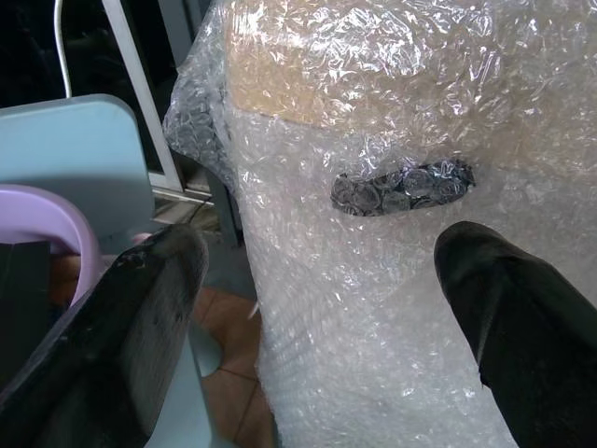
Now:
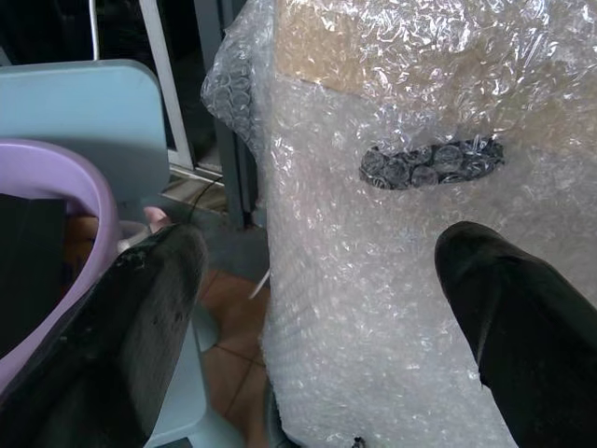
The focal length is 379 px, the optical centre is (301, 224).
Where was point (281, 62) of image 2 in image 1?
[237, 98]
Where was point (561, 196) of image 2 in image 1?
[535, 211]
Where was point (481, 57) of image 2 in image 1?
[436, 78]
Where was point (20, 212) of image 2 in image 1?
[3, 258]
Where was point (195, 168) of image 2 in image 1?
[184, 190]
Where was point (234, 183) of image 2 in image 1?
[224, 201]
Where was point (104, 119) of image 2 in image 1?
[81, 156]
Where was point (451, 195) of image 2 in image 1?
[425, 220]
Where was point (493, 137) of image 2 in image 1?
[460, 159]
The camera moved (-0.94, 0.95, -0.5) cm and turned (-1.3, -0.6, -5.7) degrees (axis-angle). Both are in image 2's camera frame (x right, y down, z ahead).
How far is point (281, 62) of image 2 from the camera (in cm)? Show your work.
In image 1: (237, 98)
Lens distortion: small
Without the rotation = (237, 98) rotated by (1.3, 0.6, 5.7) degrees = (254, 83)
Disparity in x = 254 - 281 = -27 px
Pixels from centre = 254 - 301 = -47 px
Depth = (focal length * move right - pixels from centre * move ahead) / disparity = (379 * (-0.94) - (-47) * (-0.5)) / (-27) = (-356.26 - 23.5) / (-27) = -379.76 / (-27) = 14.1 cm
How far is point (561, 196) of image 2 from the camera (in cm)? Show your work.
In image 1: (535, 211)
Lens distortion: small
Without the rotation = (535, 211) rotated by (1.3, 0.6, 5.7) degrees = (541, 226)
Disparity in y = 226 - 196 = 30 px
Pixels from centre = 226 - 224 = 2 px
Depth = (focal length * move down - pixels from centre * move ahead) / disparity = (379 * 0.95 - 2 * (-0.5)) / 30 = (360.05 - (-1)) / 30 = 361.05 / 30 = 12.0 cm
